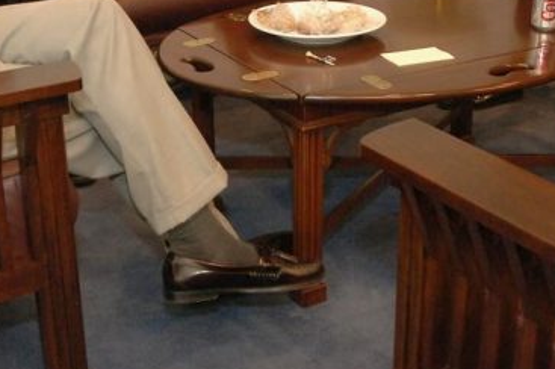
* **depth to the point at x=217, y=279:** 1.97 m
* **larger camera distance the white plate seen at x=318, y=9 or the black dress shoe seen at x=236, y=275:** the white plate
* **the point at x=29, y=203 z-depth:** 1.73 m
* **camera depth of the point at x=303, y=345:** 1.98 m
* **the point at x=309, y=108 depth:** 1.99 m
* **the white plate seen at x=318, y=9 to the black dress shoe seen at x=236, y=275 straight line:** 0.64 m
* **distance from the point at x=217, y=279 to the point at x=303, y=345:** 0.19 m
